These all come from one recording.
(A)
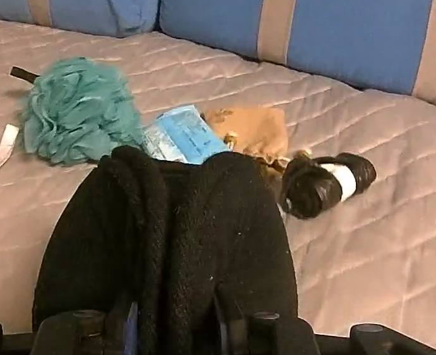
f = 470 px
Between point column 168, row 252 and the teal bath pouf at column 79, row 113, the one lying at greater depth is the teal bath pouf at column 79, row 113.
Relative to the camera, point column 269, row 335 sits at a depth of 89 mm.
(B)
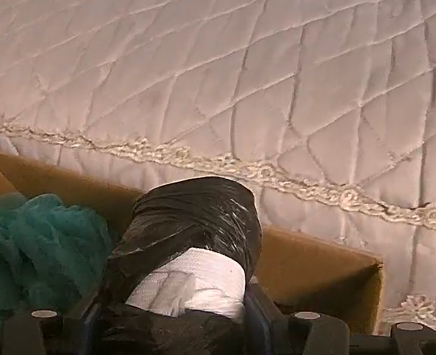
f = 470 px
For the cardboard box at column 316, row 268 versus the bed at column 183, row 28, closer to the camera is the cardboard box.
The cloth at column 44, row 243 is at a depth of 253 mm.
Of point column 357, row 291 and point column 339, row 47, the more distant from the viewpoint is point column 339, row 47.
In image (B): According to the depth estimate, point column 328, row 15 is 357 mm from the camera.
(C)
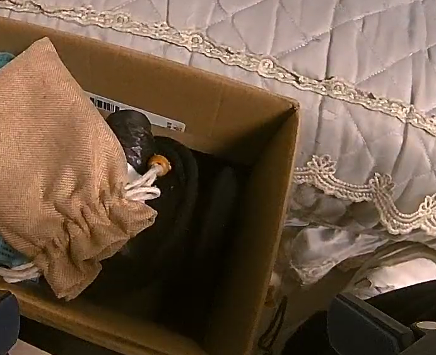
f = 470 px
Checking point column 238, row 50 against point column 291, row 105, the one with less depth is point column 291, row 105.
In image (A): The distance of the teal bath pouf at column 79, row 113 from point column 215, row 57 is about 297 mm.
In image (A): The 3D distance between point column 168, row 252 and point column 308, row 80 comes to 550 mm.
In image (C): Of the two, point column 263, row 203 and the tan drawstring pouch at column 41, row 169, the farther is point column 263, row 203.
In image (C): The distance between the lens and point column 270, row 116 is 299 mm.
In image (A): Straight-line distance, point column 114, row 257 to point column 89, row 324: 43 mm.
